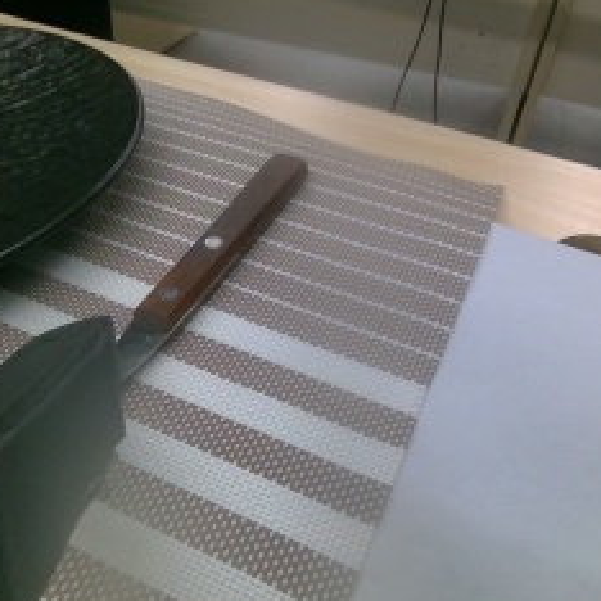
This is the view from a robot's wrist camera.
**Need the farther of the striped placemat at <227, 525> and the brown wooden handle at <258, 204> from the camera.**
As for the striped placemat at <227, 525> and the brown wooden handle at <258, 204>, the farther away is the brown wooden handle.

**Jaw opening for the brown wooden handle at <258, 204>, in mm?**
Edge to edge, the brown wooden handle at <258, 204> spans 15 millimeters.

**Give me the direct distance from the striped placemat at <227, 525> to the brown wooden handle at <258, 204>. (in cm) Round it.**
Measured in 3D, the distance from the striped placemat at <227, 525> to the brown wooden handle at <258, 204> is 12 centimeters.

